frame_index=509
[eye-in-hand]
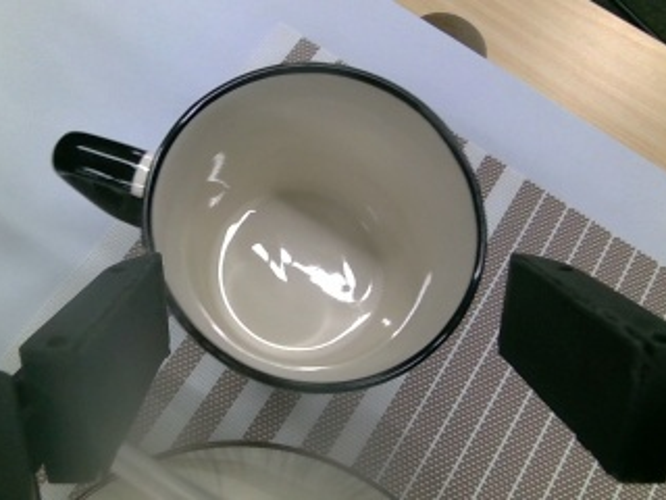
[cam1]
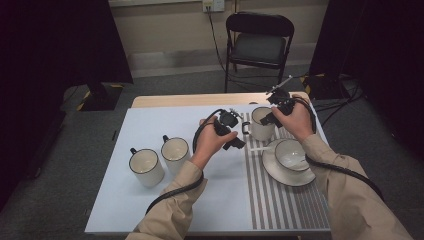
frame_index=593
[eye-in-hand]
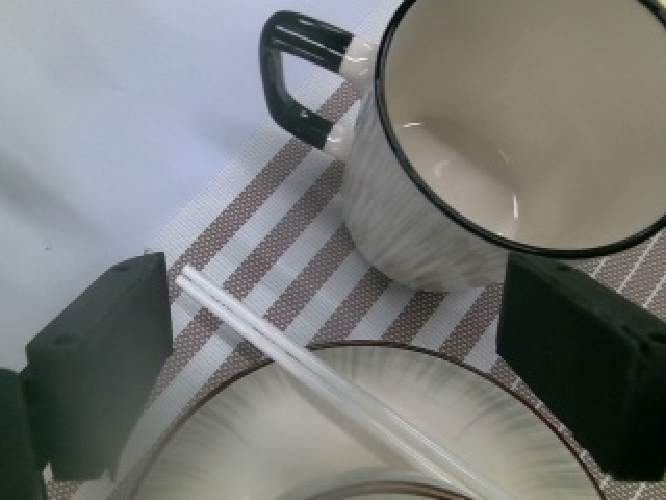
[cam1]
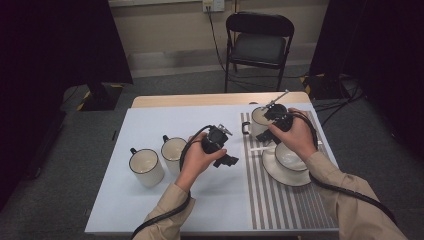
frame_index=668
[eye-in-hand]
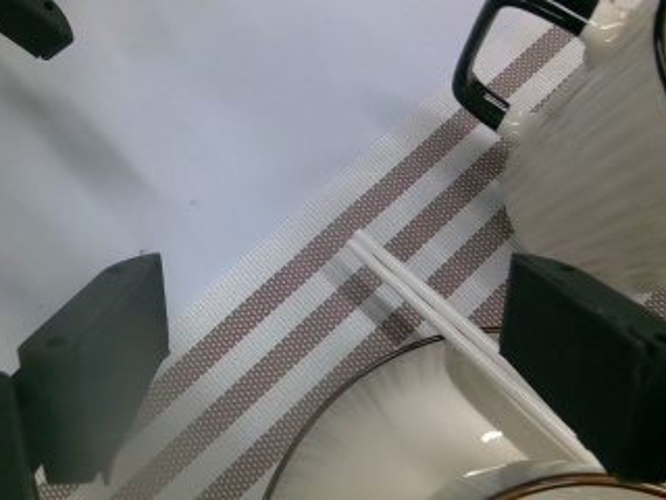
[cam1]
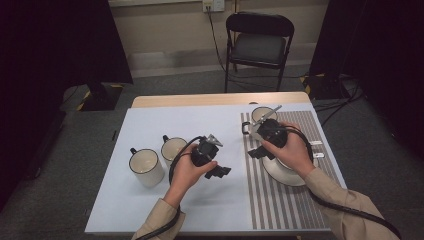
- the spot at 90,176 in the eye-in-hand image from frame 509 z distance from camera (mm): 128
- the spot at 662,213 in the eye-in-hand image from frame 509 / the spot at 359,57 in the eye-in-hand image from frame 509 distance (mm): 173
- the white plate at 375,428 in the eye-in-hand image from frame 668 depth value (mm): 172
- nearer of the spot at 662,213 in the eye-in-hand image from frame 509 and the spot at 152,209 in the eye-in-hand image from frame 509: spot at 152,209 in the eye-in-hand image from frame 509
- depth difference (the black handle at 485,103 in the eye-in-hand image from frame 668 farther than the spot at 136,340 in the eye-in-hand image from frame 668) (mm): 105
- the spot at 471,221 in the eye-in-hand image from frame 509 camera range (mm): 123
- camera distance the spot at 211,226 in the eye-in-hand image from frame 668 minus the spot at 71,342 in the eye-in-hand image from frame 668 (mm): 137
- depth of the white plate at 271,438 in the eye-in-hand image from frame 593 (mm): 181
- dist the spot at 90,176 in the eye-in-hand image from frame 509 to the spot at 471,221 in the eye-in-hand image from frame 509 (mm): 109
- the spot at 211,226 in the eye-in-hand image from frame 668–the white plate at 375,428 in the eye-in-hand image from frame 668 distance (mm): 108
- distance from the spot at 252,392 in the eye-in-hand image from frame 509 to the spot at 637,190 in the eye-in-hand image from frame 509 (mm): 216
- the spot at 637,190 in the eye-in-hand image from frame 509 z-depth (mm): 243
